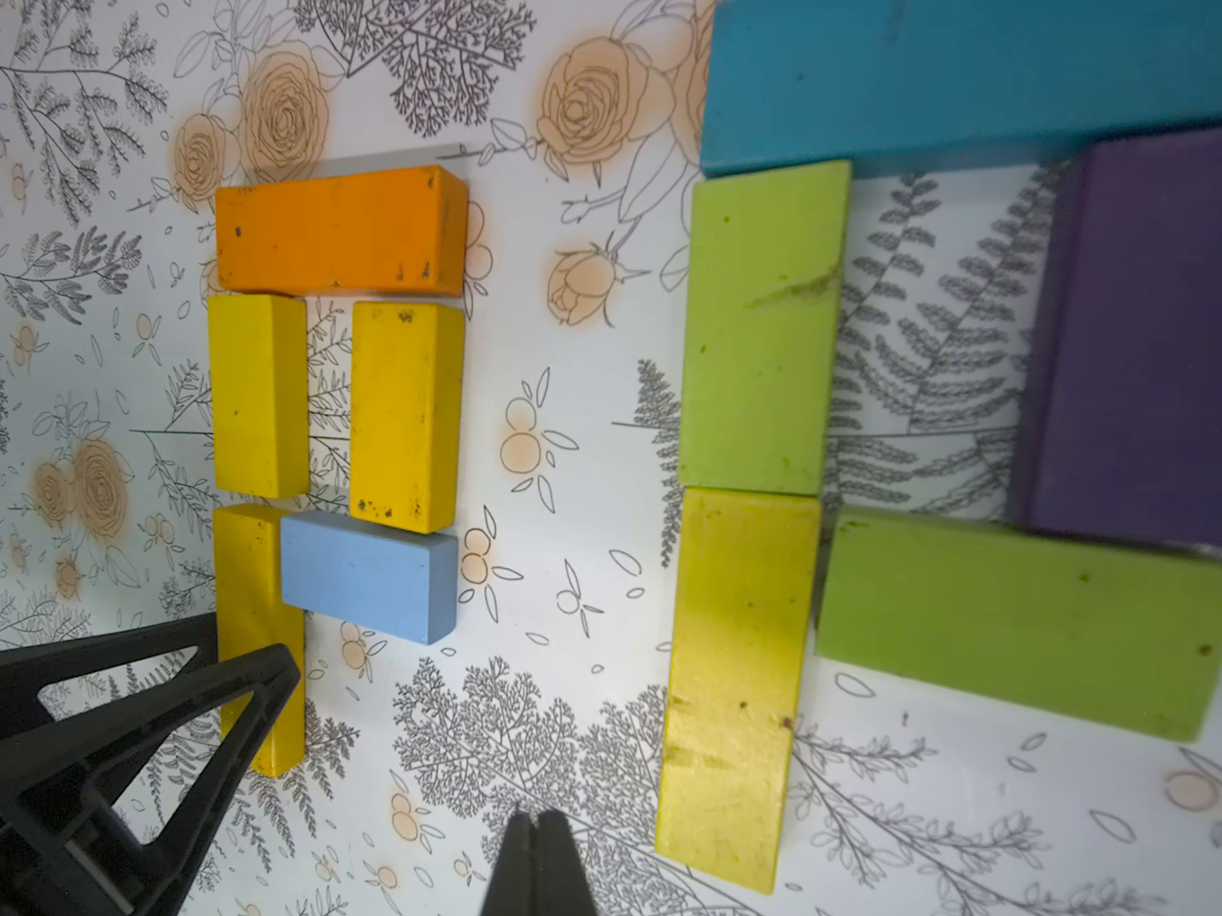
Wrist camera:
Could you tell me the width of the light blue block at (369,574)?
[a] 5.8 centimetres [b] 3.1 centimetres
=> [b] 3.1 centimetres
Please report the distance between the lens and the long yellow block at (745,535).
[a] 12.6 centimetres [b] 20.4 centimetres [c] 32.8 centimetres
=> [a] 12.6 centimetres
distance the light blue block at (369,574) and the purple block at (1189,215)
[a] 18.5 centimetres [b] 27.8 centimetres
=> [a] 18.5 centimetres
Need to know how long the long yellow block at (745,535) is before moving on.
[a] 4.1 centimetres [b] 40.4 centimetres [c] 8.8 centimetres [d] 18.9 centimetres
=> [c] 8.8 centimetres
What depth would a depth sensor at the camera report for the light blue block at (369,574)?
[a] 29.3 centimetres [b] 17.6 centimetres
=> [b] 17.6 centimetres
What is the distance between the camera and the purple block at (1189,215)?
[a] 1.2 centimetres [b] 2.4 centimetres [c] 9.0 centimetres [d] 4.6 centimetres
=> [c] 9.0 centimetres
